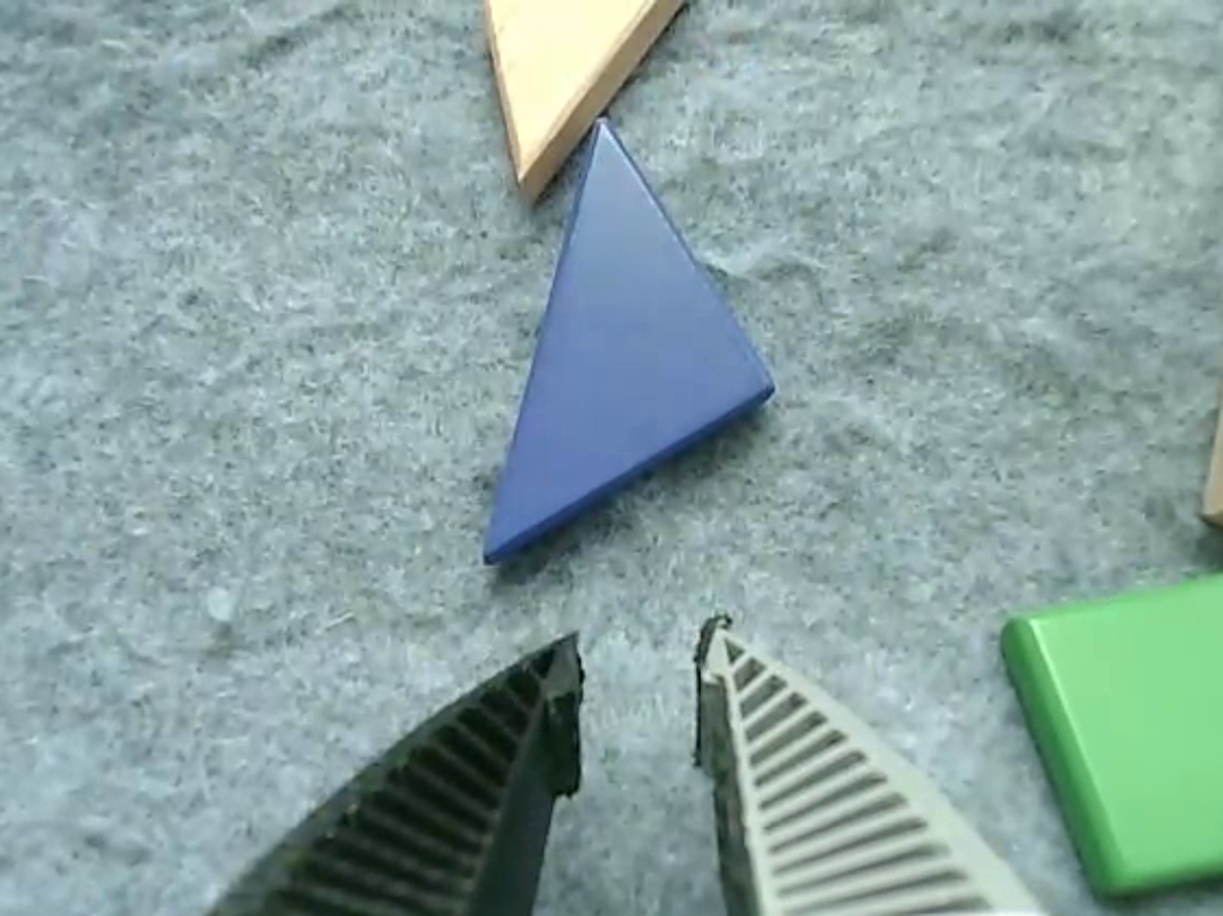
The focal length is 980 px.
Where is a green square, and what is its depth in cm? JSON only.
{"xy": [1178, 721], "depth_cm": 12.4}
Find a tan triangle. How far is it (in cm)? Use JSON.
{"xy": [569, 66], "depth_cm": 14.4}
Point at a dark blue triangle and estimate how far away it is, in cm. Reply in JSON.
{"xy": [623, 360], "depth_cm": 13.7}
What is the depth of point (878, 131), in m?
0.148
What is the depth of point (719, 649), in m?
0.120
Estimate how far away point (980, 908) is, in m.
0.083
